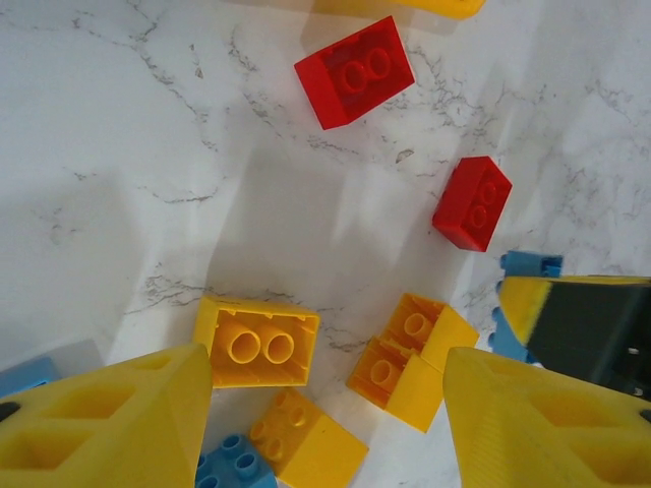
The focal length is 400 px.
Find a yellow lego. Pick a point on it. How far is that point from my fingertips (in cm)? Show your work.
Where the fingertips would meet: at (328, 366), depth ≈ 9.5 cm
Yellow lego: at (258, 343), depth ≈ 16.1 cm
Forward = object depth - fingertip depth = 16.1 - 9.5 = 6.6 cm
Right of the fingertips ≈ -2.7 cm
Down from the fingertips ≈ 1.1 cm
Straight-line distance = √(forward² + right² + down²) = √(6.6² + (-2.7)² + 1.1²) = 7.2 cm
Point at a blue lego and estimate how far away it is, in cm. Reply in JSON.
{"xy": [234, 467], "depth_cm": 15.9}
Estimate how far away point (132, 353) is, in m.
0.15
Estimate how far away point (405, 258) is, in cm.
23.2
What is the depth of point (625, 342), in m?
0.17
